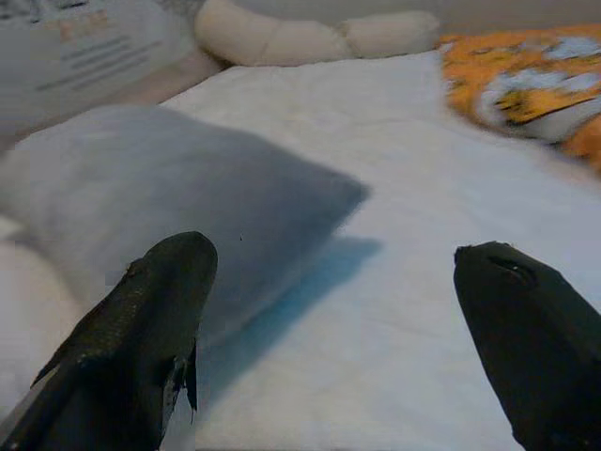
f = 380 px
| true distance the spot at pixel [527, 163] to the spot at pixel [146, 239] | 491 millimeters |
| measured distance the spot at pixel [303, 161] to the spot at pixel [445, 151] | 316 millimeters |
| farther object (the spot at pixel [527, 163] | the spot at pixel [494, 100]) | the spot at pixel [494, 100] |
